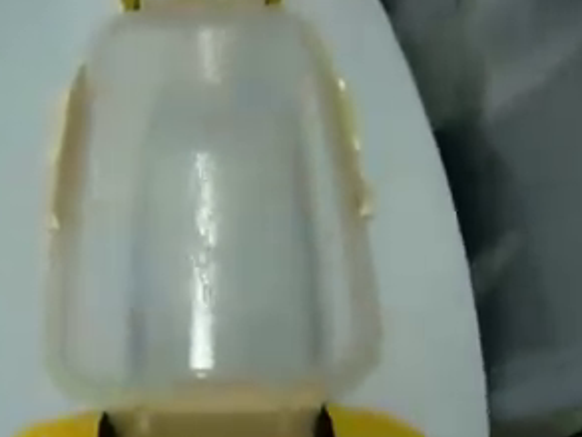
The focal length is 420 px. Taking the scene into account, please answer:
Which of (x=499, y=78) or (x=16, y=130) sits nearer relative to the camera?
(x=16, y=130)

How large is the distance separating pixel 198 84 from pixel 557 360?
271 millimetres

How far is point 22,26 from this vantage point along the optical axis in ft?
1.05

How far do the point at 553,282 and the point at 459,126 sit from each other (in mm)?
154

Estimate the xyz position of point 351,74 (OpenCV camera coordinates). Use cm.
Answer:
(5.3, -11.7, 33.4)

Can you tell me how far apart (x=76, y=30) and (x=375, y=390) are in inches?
14.79

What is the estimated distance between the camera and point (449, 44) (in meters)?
0.35

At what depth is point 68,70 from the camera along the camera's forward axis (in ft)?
0.99

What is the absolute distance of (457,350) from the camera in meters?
0.25

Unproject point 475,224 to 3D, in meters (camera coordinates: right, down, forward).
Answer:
(0.141, 0.005, 0.300)

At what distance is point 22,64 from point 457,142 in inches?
14.95

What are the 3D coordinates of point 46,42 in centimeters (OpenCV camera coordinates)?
(-21.5, -16.2, 31.3)

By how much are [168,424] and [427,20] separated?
1.302 ft

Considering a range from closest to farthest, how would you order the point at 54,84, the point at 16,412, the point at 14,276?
the point at 16,412, the point at 14,276, the point at 54,84

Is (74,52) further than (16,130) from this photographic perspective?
Yes

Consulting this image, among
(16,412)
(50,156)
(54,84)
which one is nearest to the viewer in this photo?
(16,412)

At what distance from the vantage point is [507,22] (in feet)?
0.96

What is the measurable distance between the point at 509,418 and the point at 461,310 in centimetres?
8.4

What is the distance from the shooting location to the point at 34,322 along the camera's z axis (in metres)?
0.22

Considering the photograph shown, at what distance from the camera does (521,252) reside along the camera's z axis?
0.851ft

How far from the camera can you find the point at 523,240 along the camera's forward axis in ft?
0.85

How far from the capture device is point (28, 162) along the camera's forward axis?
26.3 centimetres

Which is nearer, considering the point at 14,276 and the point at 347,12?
the point at 14,276
